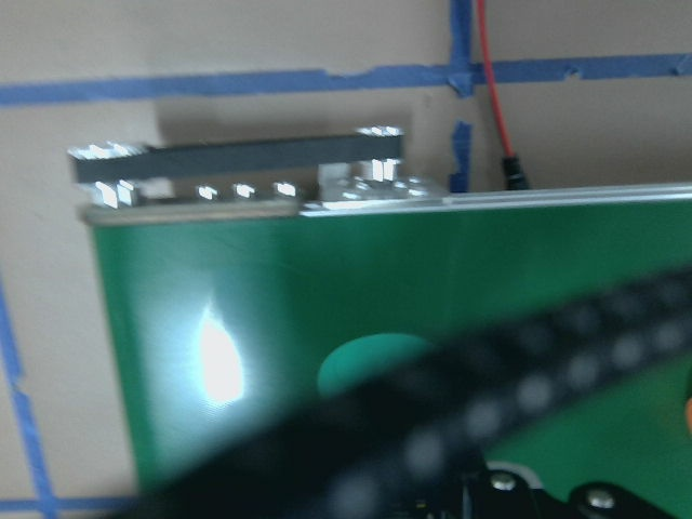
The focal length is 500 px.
Range to the spot at <310, 16>? Roughly is fine.
22cm
depth of the spot at <50, 344>
Roughly is fine.
27cm
Could you figure out which of the spot at <193, 409> and the spot at <585, 389> is farther away?
the spot at <193, 409>
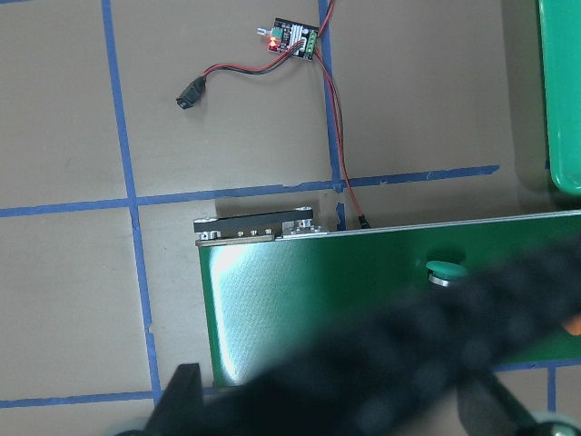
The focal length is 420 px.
Range to the spot at <108, 284>? Roughly is fine.
50cm
depth of the spot at <521, 248>
Roughly is fine.
42cm
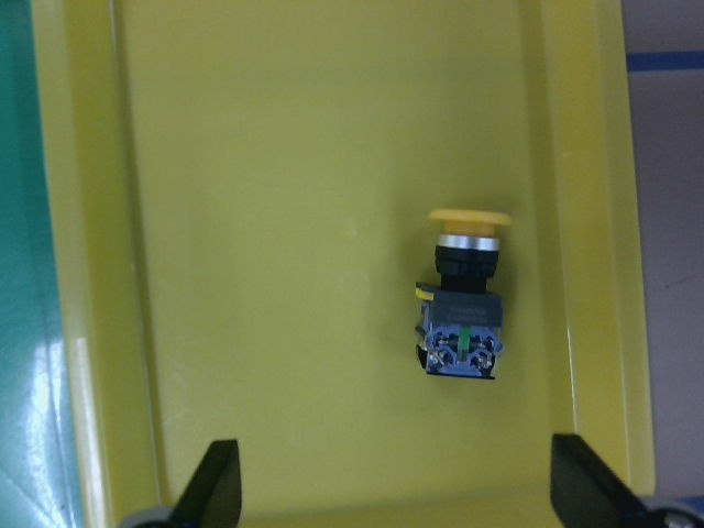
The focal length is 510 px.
Range to the spot at <532, 334>? Roughly is fine.
30cm
depth of the spot at <678, 202>
Roughly is fine.
30cm
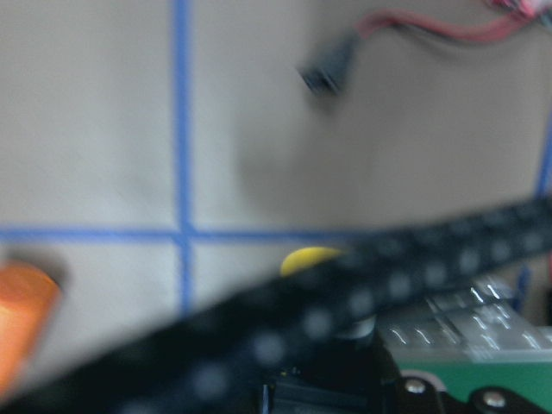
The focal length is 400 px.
Range to the spot at <168, 210>? Roughly is fine.
26cm
depth of the spot at <68, 382>
Roughly is fine.
10cm
